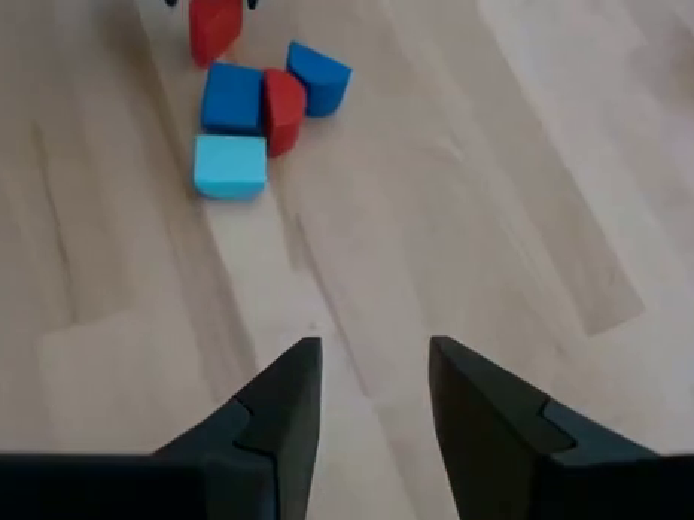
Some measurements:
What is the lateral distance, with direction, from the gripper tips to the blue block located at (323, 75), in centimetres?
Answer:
Left: 1.3 centimetres
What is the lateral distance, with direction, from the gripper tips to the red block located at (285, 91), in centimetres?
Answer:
Left: 3.4 centimetres
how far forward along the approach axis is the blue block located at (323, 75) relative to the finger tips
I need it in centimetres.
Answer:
19.4 centimetres
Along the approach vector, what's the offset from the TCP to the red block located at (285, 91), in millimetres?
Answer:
181 millimetres
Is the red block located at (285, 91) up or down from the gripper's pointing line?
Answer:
Up
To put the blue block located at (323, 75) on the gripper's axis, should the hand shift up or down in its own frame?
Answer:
Up
